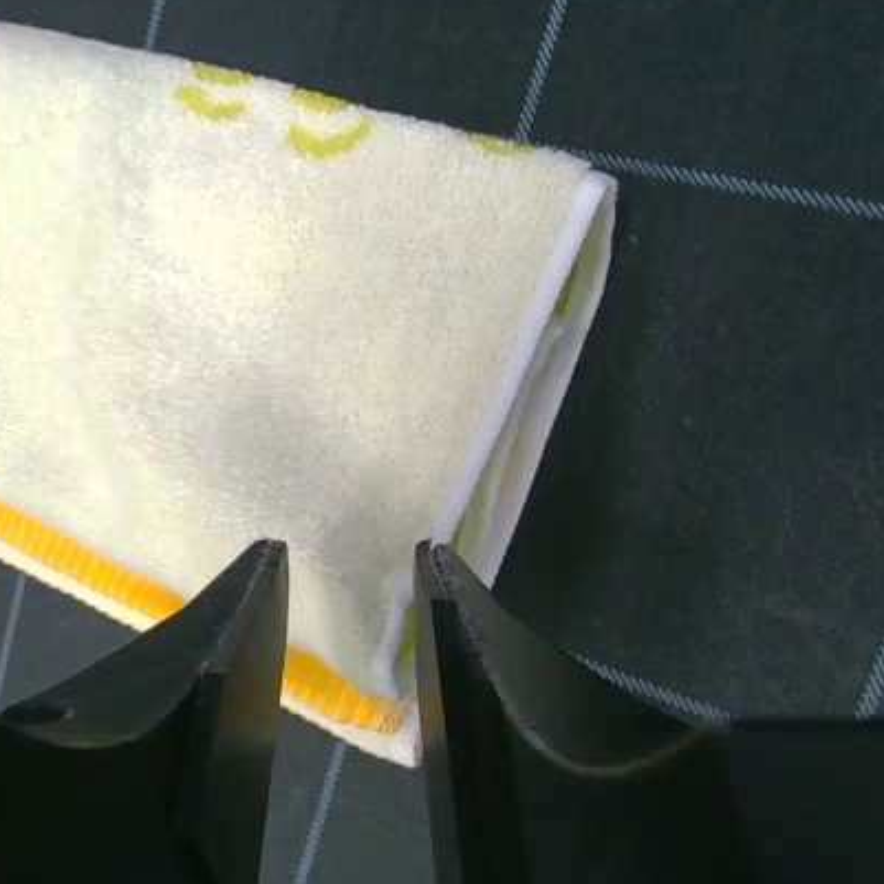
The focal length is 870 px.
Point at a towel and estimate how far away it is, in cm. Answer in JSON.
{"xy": [135, 314], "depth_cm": 20.8}
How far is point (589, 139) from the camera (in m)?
0.191
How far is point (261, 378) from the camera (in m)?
0.195
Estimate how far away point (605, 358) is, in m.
0.191
